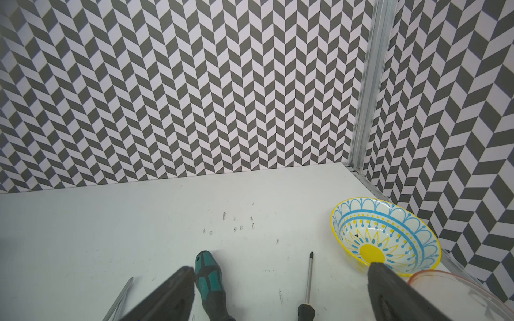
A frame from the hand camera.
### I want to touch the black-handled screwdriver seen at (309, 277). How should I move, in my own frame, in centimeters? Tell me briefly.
4.6 cm to the right, 13.3 cm down and 8.5 cm forward.

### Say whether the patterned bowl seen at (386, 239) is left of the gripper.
no

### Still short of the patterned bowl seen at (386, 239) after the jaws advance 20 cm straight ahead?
no

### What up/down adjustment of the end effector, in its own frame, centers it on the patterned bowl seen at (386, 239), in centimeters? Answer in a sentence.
It's 11.7 cm down.

